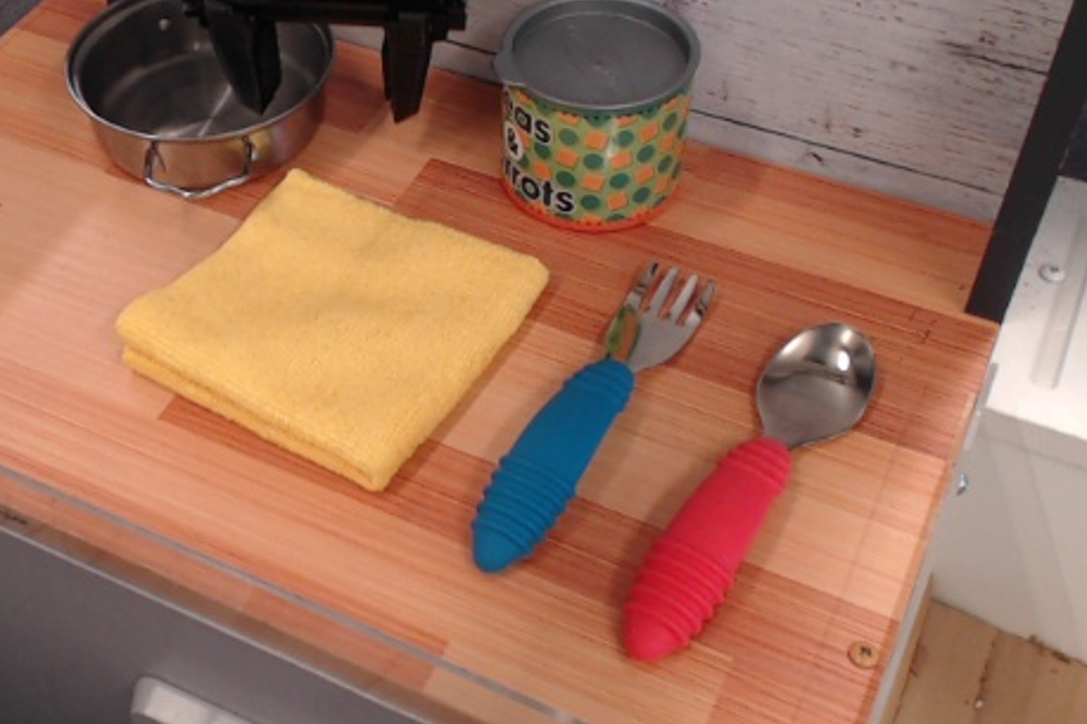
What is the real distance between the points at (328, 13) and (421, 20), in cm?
3.6
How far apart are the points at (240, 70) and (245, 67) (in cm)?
0.2
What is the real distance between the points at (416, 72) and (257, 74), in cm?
5.9
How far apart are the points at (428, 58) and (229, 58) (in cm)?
7.2
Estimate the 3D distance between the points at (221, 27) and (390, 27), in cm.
6.0
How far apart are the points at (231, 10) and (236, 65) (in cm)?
2.5
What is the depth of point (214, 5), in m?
0.50
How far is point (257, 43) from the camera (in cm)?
51.7
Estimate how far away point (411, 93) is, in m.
0.52
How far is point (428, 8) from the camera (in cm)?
48.9
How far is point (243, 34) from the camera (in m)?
0.50
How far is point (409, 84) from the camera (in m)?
0.51
